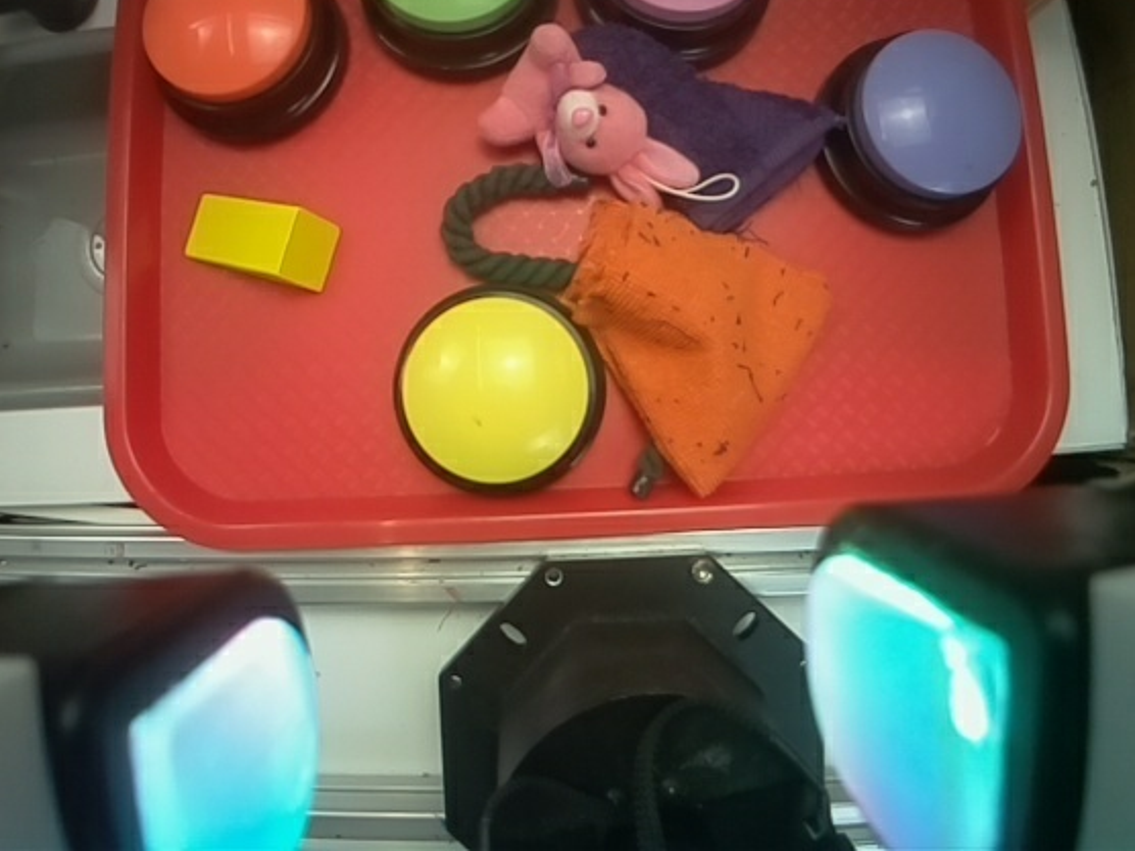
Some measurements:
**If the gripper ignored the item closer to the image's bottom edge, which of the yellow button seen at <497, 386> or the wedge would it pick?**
The wedge

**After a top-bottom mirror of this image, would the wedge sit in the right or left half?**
Left

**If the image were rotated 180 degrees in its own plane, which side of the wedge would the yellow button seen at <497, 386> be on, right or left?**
Left

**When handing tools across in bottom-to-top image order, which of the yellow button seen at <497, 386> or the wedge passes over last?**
The wedge

